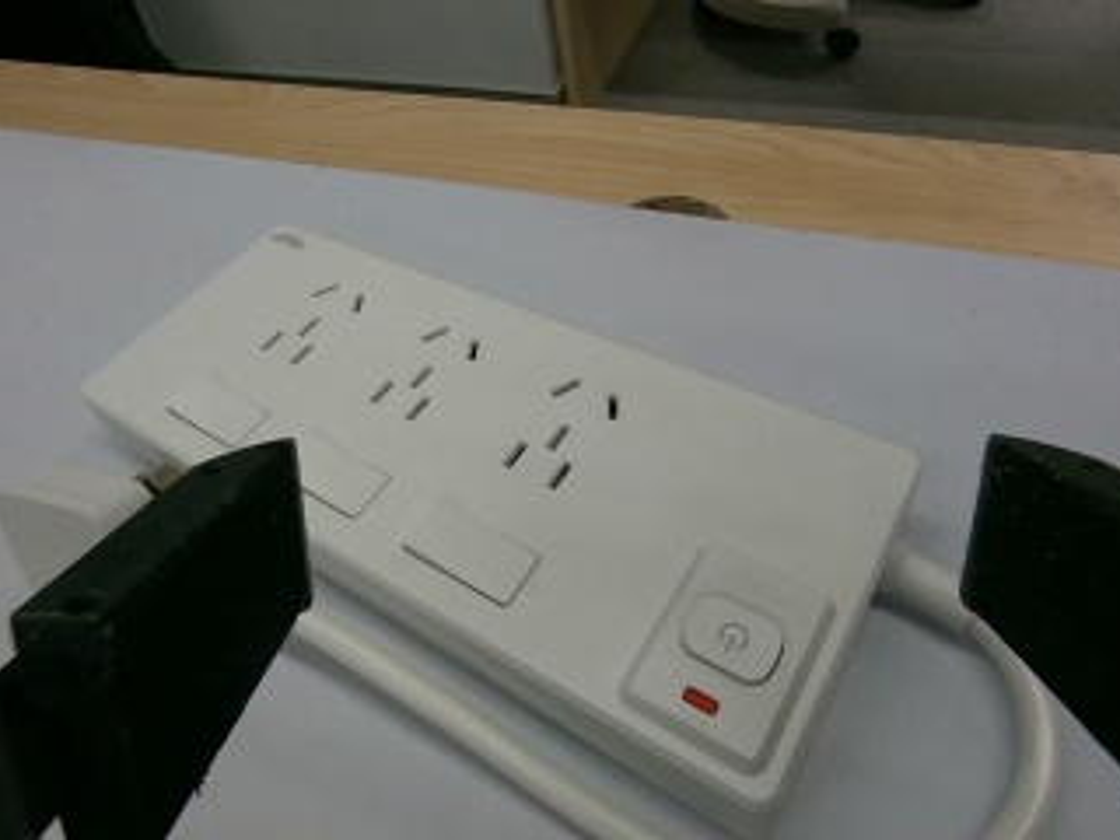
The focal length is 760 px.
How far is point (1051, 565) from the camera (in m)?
0.084
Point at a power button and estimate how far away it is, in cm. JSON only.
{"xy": [733, 638], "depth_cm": 14.5}
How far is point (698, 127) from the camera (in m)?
0.347
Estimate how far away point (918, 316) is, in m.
0.228
